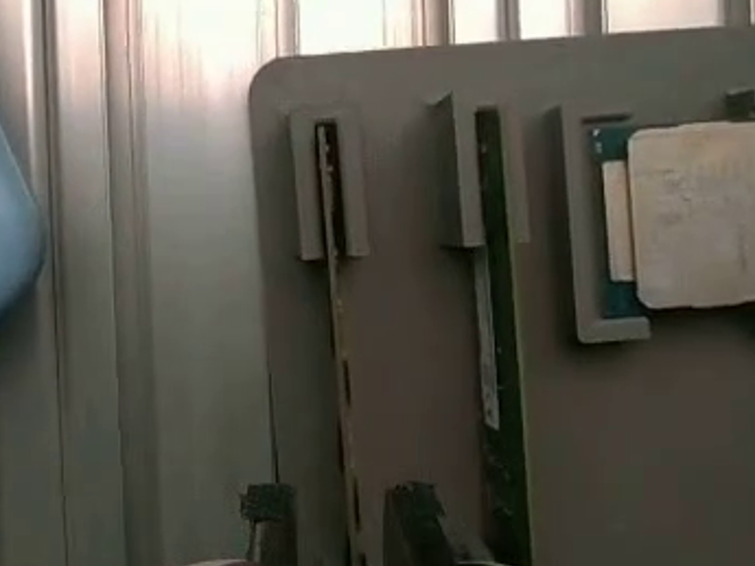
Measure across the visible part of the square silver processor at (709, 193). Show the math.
Actual size ≈ 4.3 cm
Edges: (704, 123), (718, 303)
Size in pixels = √((718 - 704)² + (303 - 123)²) = 181 px
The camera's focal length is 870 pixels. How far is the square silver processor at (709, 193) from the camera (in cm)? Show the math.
Depth = focal length × actual size / size in pixels = 870 × 4.3 / 181 = 20.7 cm
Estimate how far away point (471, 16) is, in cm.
22.2
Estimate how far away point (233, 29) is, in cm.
22.0
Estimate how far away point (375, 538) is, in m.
0.213
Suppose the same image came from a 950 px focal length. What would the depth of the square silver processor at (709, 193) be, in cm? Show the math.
Depth = focal length × actual size / size in pixels = 950 × 4.3 / 181 = 22.6 cm
